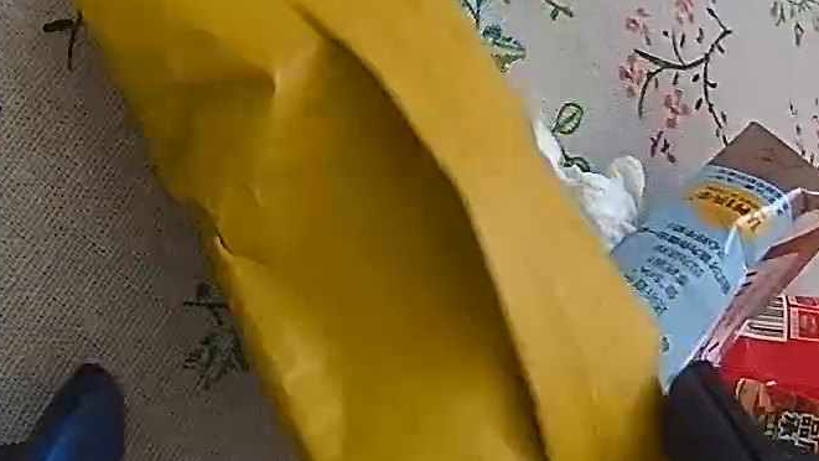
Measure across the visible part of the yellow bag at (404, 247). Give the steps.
Physical span ≈ 4.8 cm
Edge pixels: (238, 328), (558, 174)
Span in the image = √((558 − 238)² + (328 − 174)²) = 355 px
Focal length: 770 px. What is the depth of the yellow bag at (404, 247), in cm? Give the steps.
Depth = focal length × physical span / span in the image = 770 × 4.8 / 355 = 10.4 cm
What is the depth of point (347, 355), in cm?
9.8
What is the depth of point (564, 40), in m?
0.182
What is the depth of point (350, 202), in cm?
9.7
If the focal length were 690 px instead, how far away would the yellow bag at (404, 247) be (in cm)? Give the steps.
Depth = focal length × physical span / span in the image = 690 × 4.8 / 355 = 9.3 cm
